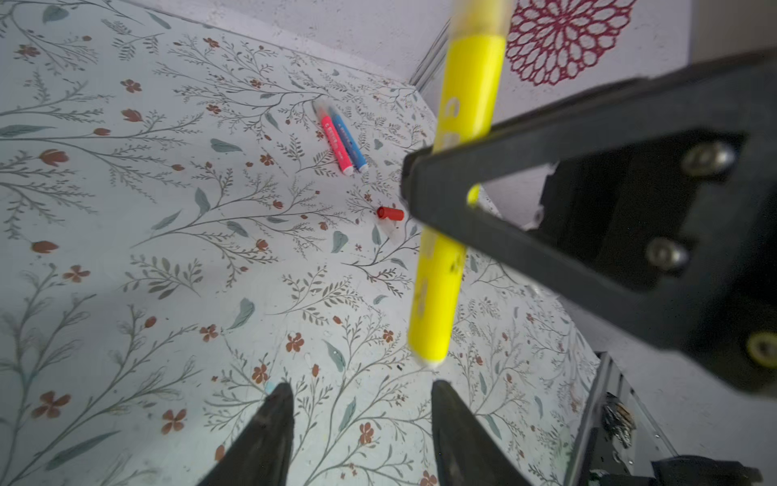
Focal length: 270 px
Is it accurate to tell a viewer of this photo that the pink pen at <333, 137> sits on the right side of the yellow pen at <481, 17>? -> No.
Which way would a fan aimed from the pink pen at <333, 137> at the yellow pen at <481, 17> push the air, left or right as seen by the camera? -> Right.
